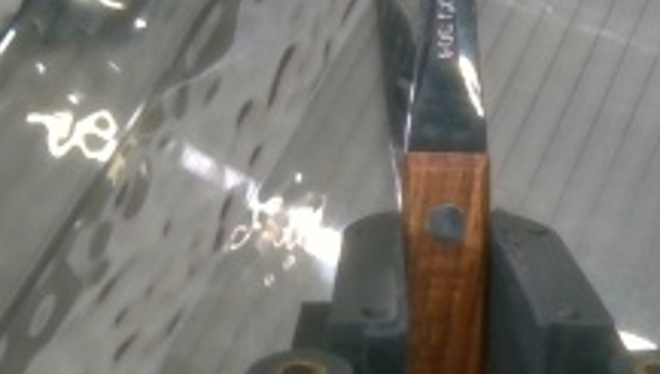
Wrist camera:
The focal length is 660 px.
Query: Estimate the distance between the camera and the spot at (x=625, y=314). [centimetres]
Result: 18.9 centimeters
Query: Tell me which of the spot at (x=488, y=31) and the spot at (x=89, y=329) sits nearer to the lens.
Result: The spot at (x=89, y=329)
Query: From the camera's viewpoint, is the spot at (x=615, y=281) closer in than the spot at (x=479, y=266)?
Result: No
